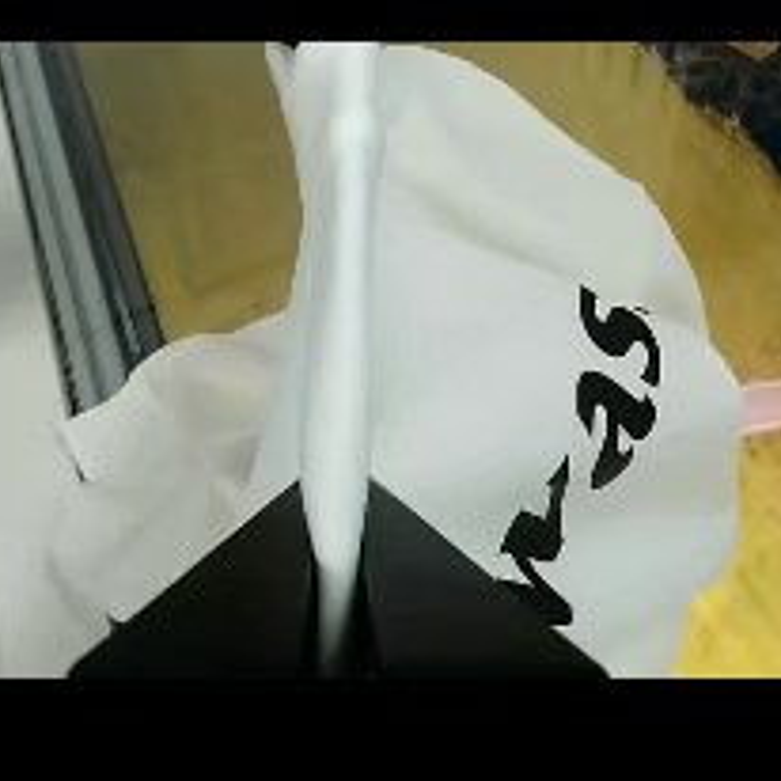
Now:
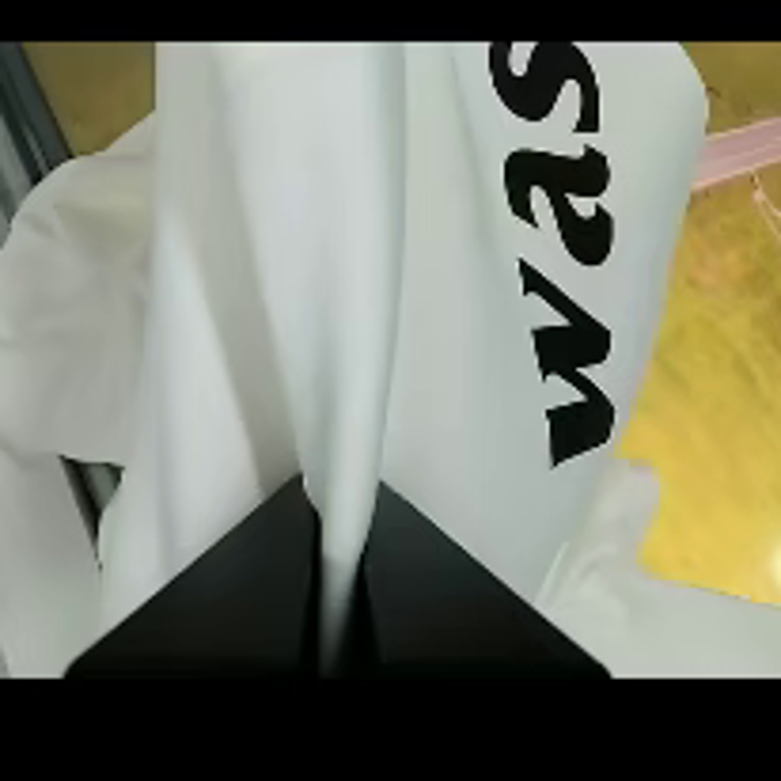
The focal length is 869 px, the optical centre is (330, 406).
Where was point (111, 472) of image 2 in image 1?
hidden
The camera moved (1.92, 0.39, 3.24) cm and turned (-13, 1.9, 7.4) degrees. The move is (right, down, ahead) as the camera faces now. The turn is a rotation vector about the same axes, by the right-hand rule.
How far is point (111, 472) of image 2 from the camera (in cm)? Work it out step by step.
In image 1: hidden, so can't triangulate
Estimated depth ≈ 45.6 cm
